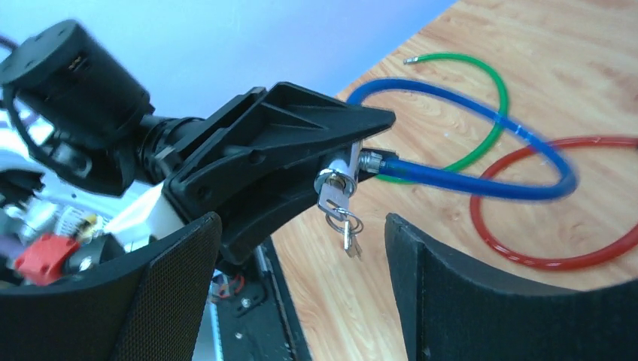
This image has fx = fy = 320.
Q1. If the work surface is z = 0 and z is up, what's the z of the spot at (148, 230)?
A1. 35.1 cm

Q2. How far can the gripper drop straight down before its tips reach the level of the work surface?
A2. 32.6 cm

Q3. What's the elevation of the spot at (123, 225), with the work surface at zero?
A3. 35.9 cm

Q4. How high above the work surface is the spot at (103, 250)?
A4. 36.6 cm

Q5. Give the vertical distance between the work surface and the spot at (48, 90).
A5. 41.4 cm

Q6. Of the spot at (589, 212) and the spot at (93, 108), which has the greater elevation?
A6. the spot at (93, 108)

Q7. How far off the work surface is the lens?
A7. 43.6 cm

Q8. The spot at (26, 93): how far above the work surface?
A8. 41.9 cm

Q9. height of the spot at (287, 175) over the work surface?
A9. 30.2 cm

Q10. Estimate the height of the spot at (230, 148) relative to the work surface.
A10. 34.5 cm

